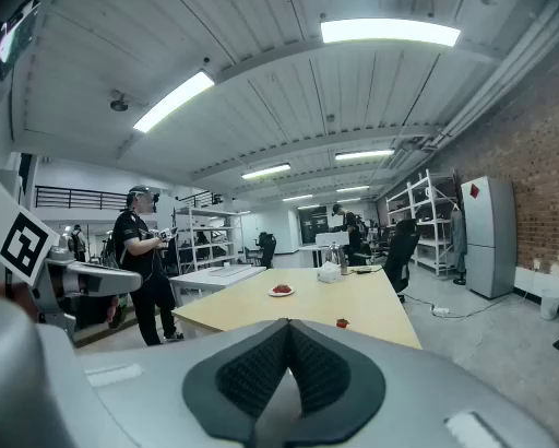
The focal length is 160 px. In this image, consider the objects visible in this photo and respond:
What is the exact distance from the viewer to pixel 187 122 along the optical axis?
2.169 m

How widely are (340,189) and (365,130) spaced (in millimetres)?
2548

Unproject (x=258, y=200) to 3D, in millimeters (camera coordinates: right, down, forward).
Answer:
(-747, -827, 5768)

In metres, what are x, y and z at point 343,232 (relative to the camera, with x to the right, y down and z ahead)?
(1.173, 0.140, 2.892)

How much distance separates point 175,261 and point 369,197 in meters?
5.956

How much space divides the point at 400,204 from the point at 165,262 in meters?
6.725

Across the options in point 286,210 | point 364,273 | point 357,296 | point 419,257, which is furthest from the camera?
point 286,210

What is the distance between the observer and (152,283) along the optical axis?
122.3cm

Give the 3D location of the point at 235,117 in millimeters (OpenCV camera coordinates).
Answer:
(-679, -1620, 2277)

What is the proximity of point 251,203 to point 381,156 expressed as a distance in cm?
438.6

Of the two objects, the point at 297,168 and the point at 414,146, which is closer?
the point at 414,146

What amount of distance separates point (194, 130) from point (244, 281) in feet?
8.449

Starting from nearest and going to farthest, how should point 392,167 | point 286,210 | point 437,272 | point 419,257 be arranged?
point 437,272 < point 419,257 < point 392,167 < point 286,210

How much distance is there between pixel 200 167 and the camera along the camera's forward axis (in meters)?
3.754

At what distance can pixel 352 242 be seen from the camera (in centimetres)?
285.7

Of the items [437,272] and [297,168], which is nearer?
[437,272]

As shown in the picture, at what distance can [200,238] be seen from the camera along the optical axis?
4.343 meters

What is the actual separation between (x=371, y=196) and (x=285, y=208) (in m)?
2.897

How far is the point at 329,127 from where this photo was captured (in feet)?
8.825

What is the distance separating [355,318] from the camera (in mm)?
476

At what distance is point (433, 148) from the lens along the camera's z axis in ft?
7.955

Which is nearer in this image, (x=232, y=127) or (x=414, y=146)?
(x=232, y=127)

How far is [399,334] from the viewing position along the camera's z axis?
329 millimetres
